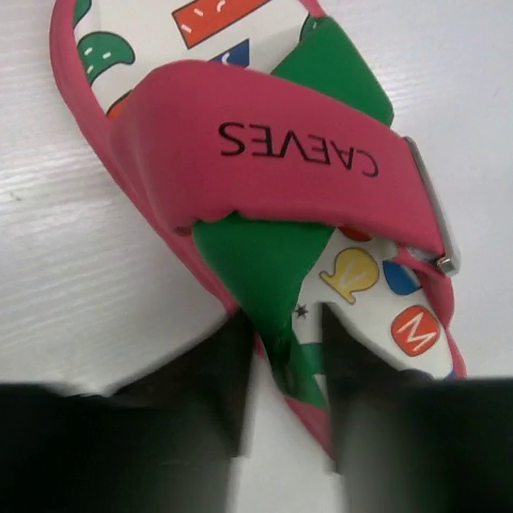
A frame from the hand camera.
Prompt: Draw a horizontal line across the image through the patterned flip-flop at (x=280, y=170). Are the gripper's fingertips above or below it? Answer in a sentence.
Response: In the image, the gripper's fingertips are below the patterned flip-flop at (x=280, y=170).

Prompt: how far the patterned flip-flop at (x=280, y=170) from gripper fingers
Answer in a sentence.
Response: The distance from the fingertips to the patterned flip-flop is 0.06 m.

